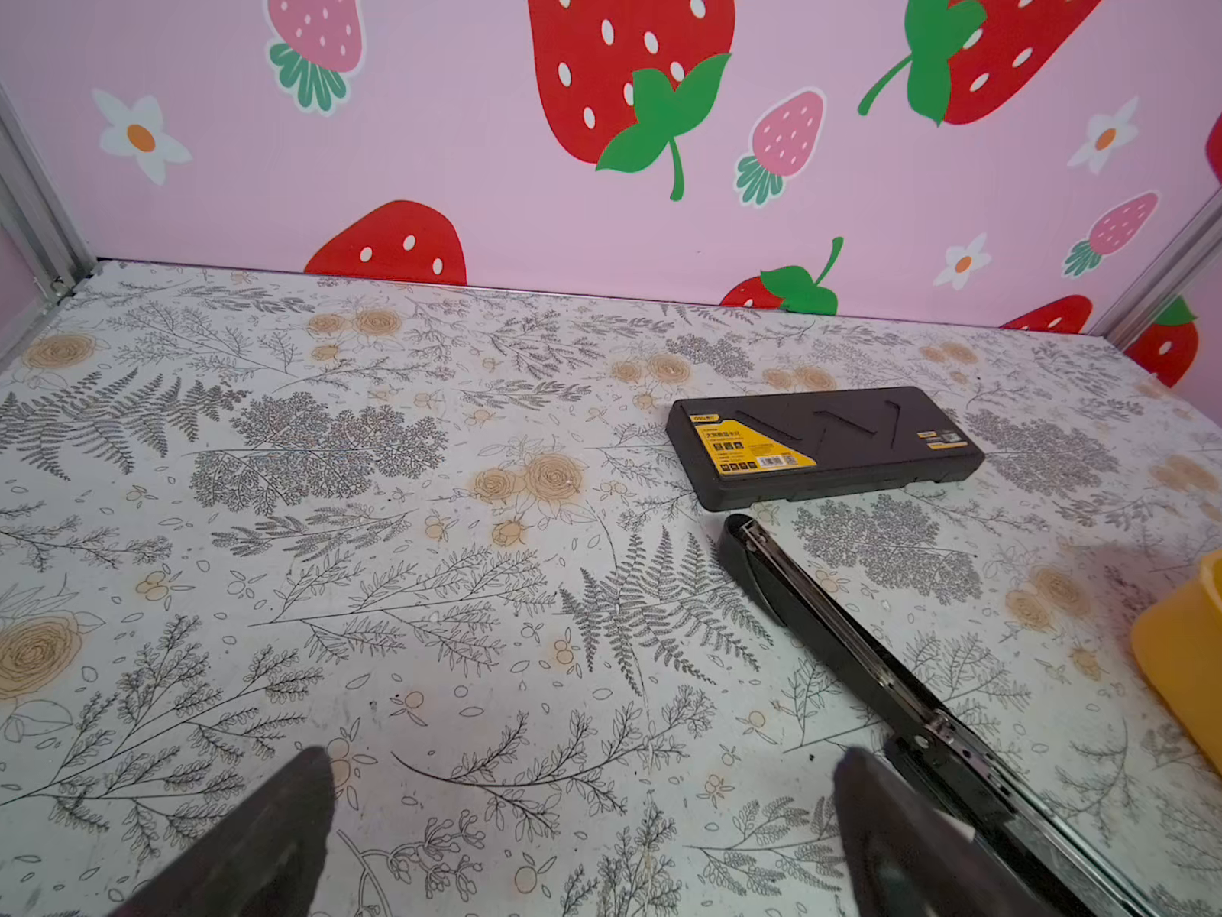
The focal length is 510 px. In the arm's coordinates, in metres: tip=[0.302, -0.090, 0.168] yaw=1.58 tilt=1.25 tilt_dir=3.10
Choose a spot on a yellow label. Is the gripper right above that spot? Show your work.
Yellow label: at (743, 453)
Going straight down, the gripper lands at: (530, 913)
Gap right in the picture ≈ 0.135 m
Gap up in the picture ≈ 0.241 m
Picture right, in the arm's axes = (cos(yaw), sin(yaw)) = (cos(1.58), sin(1.58)) = (-0.009, 1.000)
Picture up, in the arm's axes = (-sin(yaw), cos(yaw)) = (-1.000, -0.009)
Move = gap right × picture right + gap up × picture up = 0.135 × (-0.009, 1.000) + 0.241 × (-1.000, -0.009) = (-0.242, 0.133) m
Target = tip + move = (0.302, -0.090) + (-0.242, 0.133) = (0.060, 0.043) m
Distance to move = √((-0.242)² + 0.133²) = 0.276 m
Lined up (within 0.02 m)? 0.276 ≥ 0.02, so no
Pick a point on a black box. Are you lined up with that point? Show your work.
Black box: at (804, 444)
Going straight down, the gripper lands at: (530, 913)
Gap right in the picture ≈ 0.188 m
Gap up in the picture ≈ 0.259 m
Picture right, in the arm's axes = (cos(yaw), sin(yaw)) = (cos(1.58), sin(1.58)) = (-0.009, 1.000)
Picture up, in the arm's axes = (-sin(yaw), cos(yaw)) = (-1.000, -0.009)
Move = gap right × picture right + gap up × picture up = 0.188 × (-0.009, 1.000) + 0.259 × (-1.000, -0.009) = (-0.261, 0.186) m
Target = tip + move = (0.302, -0.090) + (-0.261, 0.186) = (0.041, 0.096) m
Distance to move = √((-0.261)² + 0.186²) = 0.320 m
Lined up (within 0.02 m)? 0.320 ≥ 0.02, so no
